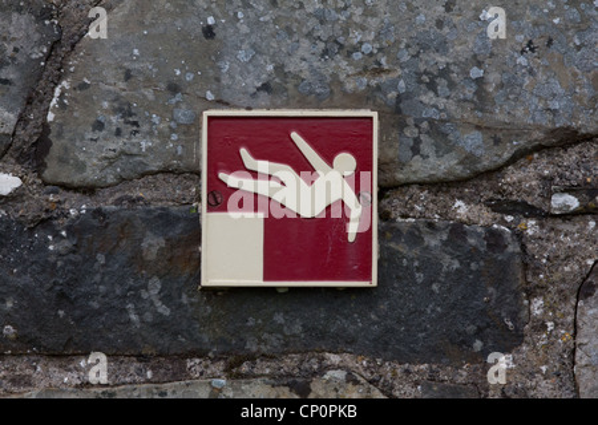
> In the real world, how wide is the square sign at pixel x=290, y=198?
It measures about 4.4 inches.
